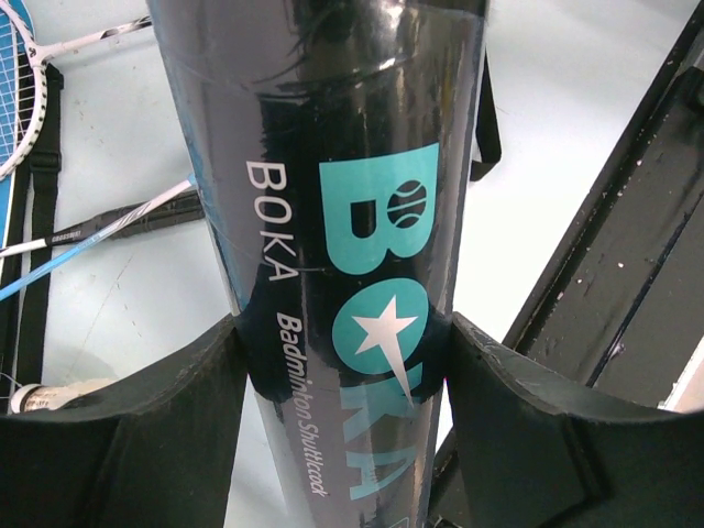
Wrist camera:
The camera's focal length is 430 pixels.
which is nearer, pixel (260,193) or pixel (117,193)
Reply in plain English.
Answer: Pixel (260,193), by the look of it.
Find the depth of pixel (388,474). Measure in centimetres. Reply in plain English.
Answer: That's 13.9 centimeters.
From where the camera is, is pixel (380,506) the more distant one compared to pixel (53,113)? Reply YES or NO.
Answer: NO.
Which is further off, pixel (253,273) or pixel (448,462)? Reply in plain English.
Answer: That's pixel (448,462).
